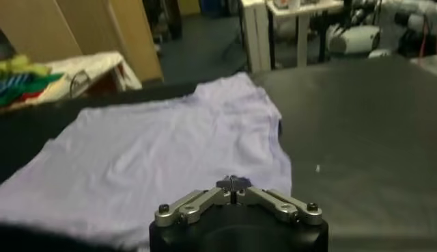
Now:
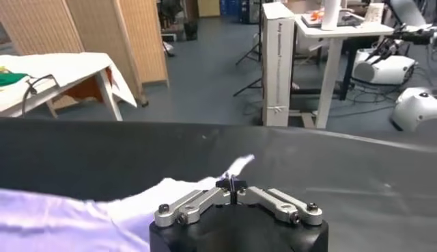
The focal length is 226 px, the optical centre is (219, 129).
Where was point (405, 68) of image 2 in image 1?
[371, 36]
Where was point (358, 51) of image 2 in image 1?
[330, 28]
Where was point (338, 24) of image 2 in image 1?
[301, 3]
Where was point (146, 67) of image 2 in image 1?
[143, 67]
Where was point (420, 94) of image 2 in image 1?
[381, 54]
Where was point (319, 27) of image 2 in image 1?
[287, 8]
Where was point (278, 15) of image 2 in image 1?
[252, 1]
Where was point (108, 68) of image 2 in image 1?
[119, 64]
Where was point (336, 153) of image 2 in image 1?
[292, 76]
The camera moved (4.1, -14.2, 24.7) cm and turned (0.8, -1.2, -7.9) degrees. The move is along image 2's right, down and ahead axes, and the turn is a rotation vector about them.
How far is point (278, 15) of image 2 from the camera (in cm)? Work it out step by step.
Match in image 1: (252, 1)
Lens distortion: small
With the camera's turn undone = (252, 1) rotated by (-0.8, 1.2, 7.9) degrees = (274, 11)
Parallax in x = 274 − 278 = -4 px, too small to triangulate
Depth ≈ 97.2 cm
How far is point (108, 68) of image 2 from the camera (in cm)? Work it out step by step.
Match in image 1: (119, 64)
Lens distortion: small
With the camera's turn undone = (119, 64) rotated by (-0.8, 1.2, 7.9) degrees = (135, 55)
Parallax in x = 135 − 108 = 27 px
Pixels from centre = 135 − 219 = -84 px
Depth = (focal length × move right − pixels from centre × move ahead) ÷ parallax = (226 × 4.1 − (-84) × 24.7) ÷ 27 = (926.6 − (-2074.8)) ÷ 27 = 3001.4 ÷ 27 = 111.2 cm
